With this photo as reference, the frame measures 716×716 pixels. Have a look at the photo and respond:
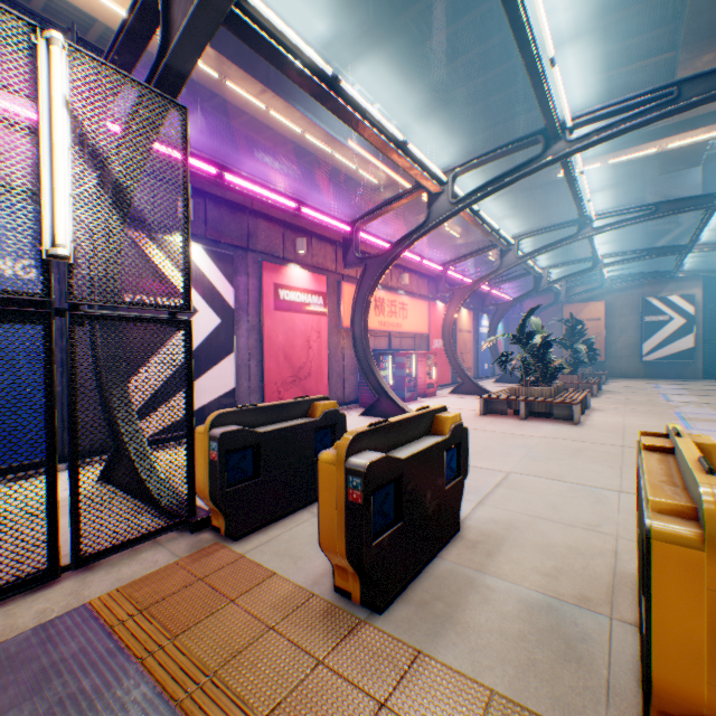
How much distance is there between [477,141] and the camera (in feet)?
71.4

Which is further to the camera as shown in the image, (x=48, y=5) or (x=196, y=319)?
(x=48, y=5)

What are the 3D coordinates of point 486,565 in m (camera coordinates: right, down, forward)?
(1.21, 1.96, 3.39)

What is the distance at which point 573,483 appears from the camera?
214 inches

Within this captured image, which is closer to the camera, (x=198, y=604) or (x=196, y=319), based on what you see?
(x=198, y=604)

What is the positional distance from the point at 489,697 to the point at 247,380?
27.8 ft

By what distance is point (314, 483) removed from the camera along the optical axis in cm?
488

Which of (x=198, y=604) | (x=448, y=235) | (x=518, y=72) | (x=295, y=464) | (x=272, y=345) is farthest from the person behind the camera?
(x=448, y=235)

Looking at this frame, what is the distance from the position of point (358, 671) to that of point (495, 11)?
2027 cm

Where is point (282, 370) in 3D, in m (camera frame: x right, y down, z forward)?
(-2.19, 0.37, 10.37)

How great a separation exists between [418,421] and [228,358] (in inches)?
258

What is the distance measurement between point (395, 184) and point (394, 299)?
14093 mm

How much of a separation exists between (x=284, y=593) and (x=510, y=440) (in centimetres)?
654

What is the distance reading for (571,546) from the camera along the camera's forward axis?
3.70 meters

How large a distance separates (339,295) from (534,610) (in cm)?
1057

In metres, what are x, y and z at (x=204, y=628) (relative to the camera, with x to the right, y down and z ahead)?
(-1.14, 2.00, 2.65)

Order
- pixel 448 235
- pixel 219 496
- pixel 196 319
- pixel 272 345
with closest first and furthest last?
pixel 219 496 < pixel 196 319 < pixel 272 345 < pixel 448 235

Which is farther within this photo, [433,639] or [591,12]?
[591,12]

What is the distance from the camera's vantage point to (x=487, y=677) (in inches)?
87.7

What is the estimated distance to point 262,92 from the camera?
638 inches

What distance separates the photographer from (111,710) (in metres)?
2.04

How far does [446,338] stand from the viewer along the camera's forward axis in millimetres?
17234

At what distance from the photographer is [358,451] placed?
9.44 ft
